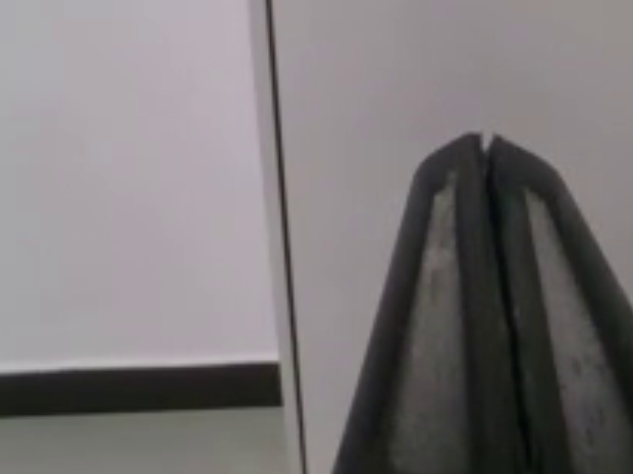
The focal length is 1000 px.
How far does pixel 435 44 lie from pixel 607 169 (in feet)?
0.426

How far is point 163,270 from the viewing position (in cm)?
92.0

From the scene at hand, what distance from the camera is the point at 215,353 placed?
0.999 meters

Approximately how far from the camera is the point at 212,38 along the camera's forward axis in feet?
2.457

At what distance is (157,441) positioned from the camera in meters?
1.013

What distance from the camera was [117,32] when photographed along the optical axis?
2.442ft

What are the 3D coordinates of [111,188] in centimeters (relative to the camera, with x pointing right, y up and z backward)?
(-16.8, 4.1, -84.8)

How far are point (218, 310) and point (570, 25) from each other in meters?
0.564

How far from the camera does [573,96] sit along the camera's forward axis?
491 mm

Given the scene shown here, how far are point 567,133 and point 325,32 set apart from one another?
0.465 feet

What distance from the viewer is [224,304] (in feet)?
3.121

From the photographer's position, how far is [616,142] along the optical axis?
514 mm

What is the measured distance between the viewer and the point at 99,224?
2.883 feet

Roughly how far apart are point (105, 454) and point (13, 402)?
0.354ft

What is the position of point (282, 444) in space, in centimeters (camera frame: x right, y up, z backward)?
(-3.1, -20.6, -100.6)

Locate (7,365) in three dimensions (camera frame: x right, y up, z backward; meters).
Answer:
(-0.297, -0.124, -1.001)
